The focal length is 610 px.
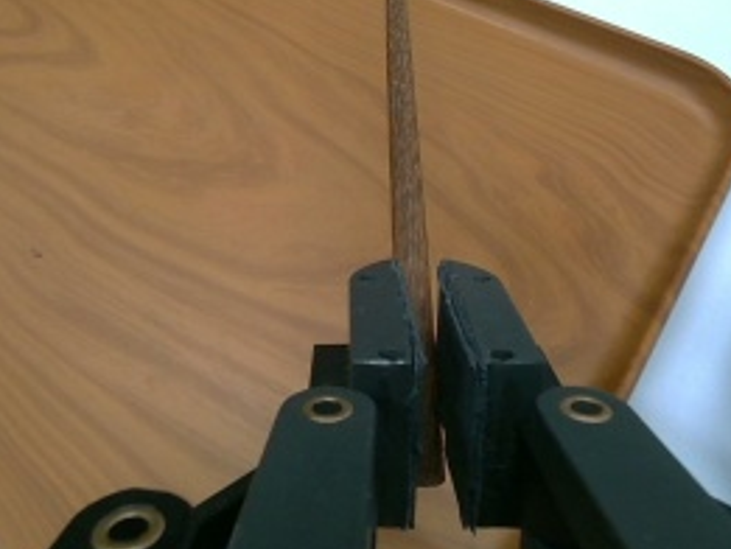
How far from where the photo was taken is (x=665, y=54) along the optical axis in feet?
0.737

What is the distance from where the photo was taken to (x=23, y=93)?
0.226 m

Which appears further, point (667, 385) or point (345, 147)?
point (345, 147)

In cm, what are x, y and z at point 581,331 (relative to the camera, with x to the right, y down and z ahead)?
(6.0, 1.6, 16.9)

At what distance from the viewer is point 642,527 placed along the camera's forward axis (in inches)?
2.08

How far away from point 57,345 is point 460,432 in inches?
5.03

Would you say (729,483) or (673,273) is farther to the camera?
(673,273)

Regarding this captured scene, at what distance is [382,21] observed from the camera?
0.828 ft

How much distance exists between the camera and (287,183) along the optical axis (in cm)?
20.0

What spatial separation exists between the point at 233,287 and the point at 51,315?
5.2cm

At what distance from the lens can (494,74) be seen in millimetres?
232

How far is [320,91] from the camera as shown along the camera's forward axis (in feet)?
0.743

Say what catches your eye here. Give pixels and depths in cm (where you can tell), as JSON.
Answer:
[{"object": "chopstick", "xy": [404, 107]}, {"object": "tray", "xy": [57, 191], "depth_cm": 19.8}]

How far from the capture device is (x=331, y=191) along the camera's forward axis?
0.198 m

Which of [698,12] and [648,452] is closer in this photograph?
[648,452]

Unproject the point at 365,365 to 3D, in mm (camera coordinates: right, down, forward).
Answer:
(0, 12, 78)

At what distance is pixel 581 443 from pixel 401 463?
2.5cm

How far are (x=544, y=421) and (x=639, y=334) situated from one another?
0.109 meters
